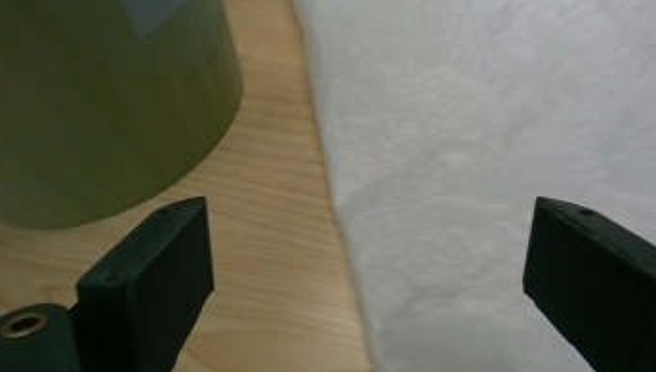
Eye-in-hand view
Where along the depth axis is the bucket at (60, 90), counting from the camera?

14.4 cm.

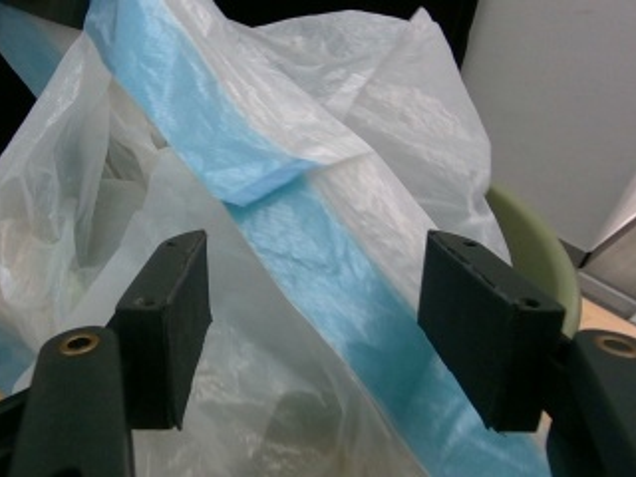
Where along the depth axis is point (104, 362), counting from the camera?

5.9 cm.

